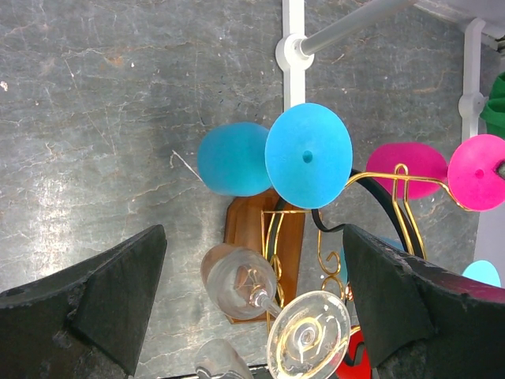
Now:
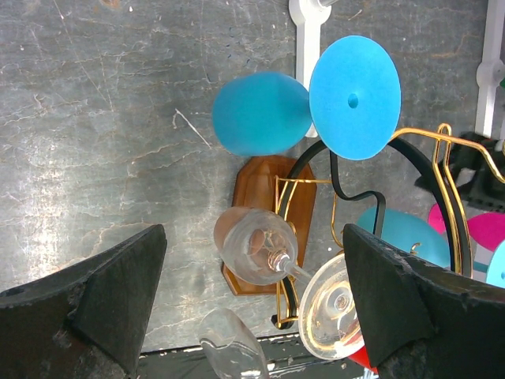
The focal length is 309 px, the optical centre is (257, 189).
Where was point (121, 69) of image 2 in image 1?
[123, 117]
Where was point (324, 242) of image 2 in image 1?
[316, 269]
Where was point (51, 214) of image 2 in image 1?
[58, 249]
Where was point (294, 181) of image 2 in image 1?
[281, 213]
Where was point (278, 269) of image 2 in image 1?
[257, 305]
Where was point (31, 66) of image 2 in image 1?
[44, 118]
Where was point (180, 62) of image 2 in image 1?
[176, 109]
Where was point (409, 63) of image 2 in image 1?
[391, 99]
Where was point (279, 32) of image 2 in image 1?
[267, 78]
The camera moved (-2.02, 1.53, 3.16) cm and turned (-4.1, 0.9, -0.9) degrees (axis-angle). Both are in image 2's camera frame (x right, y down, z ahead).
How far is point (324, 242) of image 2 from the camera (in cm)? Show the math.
Match in image 1: (316, 269)
Lens distortion: small
Corrected for the turn = (316, 269) rotated by (4.1, -0.9, 0.9) degrees = (309, 246)
Parallax in x = 309 − 324 = -15 px
Pixels from centre = 309 − 257 = 52 px
Depth = (focal length × move right − pixels from centre × move ahead) ÷ parallax = (309 × (-2.02) − 52 × 3.16) ÷ (-15) = (-624.18 − 164.32) ÷ (-15) = -788.5 ÷ (-15) = 52.6 cm
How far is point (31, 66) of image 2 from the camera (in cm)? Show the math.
Match in image 1: (44, 118)
Lens distortion: small
Corrected for the turn = (44, 118) rotated by (4.1, -0.9, 0.9) degrees = (34, 90)
Parallax in y = 90 − 66 = 24 px
Pixels from centre = 90 − 189 = -99 px
Depth = (focal length × move down − pixels from centre × move ahead) ÷ parallax = (309 × 1.53 − (-99) × 3.16) ÷ 24 = (472.77 − (-312.84)) ÷ 24 = 785.61 ÷ 24 = 32.7 cm
